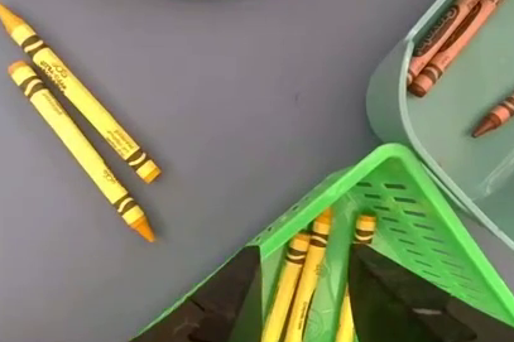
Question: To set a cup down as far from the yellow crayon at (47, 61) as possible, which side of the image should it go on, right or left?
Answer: right

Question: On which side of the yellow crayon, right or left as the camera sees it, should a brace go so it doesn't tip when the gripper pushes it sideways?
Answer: left

